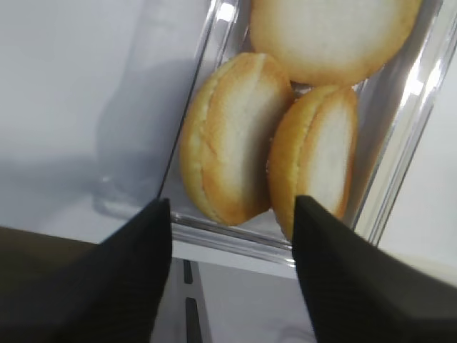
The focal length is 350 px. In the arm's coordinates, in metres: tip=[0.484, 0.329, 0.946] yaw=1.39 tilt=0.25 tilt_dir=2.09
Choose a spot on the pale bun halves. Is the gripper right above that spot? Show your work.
Pale bun halves: at (235, 146)
Spot straight below the gripper: (211, 195)
Error right in the image ≈ 0.014 m
Error up in the image ≈ 0.021 m
Image right, in the arm's axes = (cos(yaw), sin(yaw)) = (cos(1.39), sin(1.39)) = (0.180, 0.984)
Image up, in the arm's axes = (-sin(yaw), cos(yaw)) = (-0.984, 0.180)
Move = error right × image right + error up × image up = 0.014 × (0.180, 0.984) + 0.021 × (-0.984, 0.180) = (-0.018, 0.018) m
New position = tip + move = (0.484, 0.329) + (-0.018, 0.018) = (0.466, 0.347) m
Distance to move = √((-0.018)² + 0.018²) = 0.025 m
Lined up (within 0.02 m)? 0.025 ≥ 0.02, so no
